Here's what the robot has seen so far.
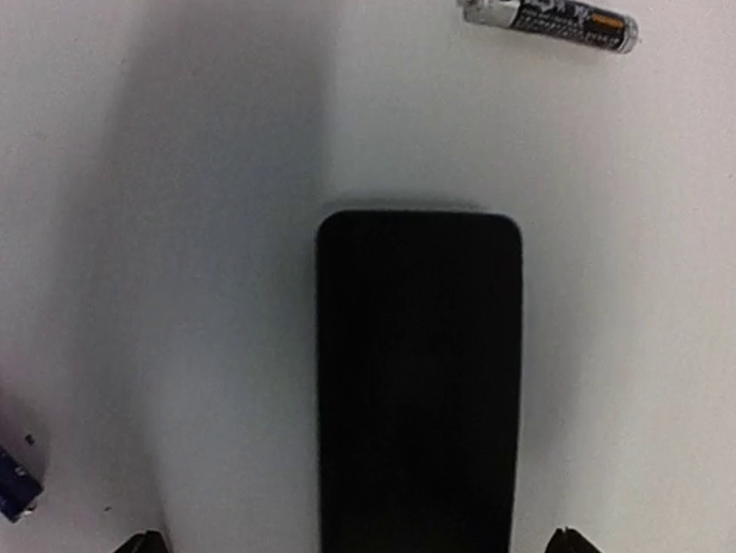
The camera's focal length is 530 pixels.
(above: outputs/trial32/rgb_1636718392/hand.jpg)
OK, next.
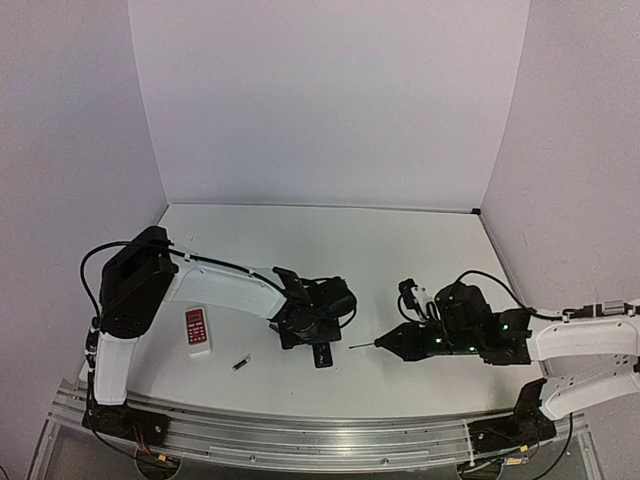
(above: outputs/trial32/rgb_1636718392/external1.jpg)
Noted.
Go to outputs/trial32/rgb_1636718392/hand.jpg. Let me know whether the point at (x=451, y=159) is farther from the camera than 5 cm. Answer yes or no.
yes
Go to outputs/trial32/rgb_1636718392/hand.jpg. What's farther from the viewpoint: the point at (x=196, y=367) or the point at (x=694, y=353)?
the point at (x=694, y=353)
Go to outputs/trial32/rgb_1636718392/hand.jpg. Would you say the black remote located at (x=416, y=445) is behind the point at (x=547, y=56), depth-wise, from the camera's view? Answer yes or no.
no
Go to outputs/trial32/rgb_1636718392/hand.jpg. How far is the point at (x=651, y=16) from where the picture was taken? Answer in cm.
approx. 11.9 cm
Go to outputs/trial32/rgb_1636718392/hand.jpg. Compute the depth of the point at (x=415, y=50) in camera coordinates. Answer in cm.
approx. 10.6 cm
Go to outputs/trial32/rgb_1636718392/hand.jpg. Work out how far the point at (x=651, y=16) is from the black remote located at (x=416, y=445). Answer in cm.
approx. 12.6 cm
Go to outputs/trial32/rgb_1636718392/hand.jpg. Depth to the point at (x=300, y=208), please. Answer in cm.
approx. 10.1 cm
